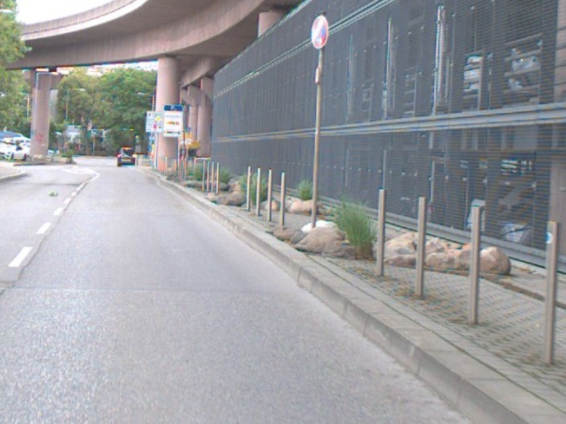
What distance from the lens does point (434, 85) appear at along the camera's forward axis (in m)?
25.4

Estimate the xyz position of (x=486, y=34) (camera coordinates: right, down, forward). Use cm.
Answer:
(312, -263, 2193)

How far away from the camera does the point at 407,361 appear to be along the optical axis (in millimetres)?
10141

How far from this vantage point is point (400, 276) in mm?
15404

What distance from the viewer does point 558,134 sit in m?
18.3

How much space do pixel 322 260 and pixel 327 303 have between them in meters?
2.81

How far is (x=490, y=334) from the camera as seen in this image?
420 inches

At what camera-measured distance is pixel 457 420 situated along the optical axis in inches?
321

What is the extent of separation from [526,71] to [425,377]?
1085 cm

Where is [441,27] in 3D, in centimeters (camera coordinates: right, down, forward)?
(278, -312, 2509)

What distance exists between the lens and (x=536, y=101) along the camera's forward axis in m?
19.2

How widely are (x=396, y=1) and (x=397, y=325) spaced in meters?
19.0

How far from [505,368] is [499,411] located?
1070 millimetres

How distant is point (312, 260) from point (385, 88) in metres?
14.1

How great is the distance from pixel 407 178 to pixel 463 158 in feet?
14.5

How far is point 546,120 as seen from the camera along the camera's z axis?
61.3 feet

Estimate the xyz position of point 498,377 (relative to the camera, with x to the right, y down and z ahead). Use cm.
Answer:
(126, 93, 850)

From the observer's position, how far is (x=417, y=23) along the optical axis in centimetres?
2711
